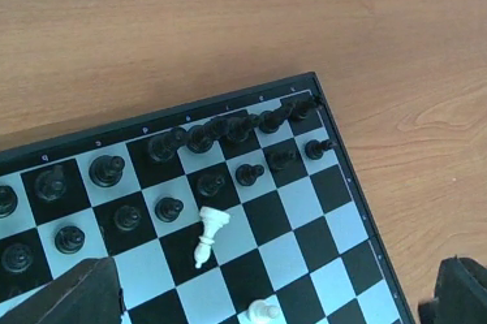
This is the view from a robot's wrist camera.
- offset fingertips→the white pawn seen at (261, 311), gripper frame, all three axes
- left 1.1 centimeters, then down 18.8 centimeters, then forward 17.0 centimeters
- Which is closer to the manipulator's fingertips, the small pawn seen at (315, 148) or the black chessmen seen at (0, 199)?
- the black chessmen
- In 3D, how far are the fingertips from the board seen at (301, 249)?
- 28.1 centimeters
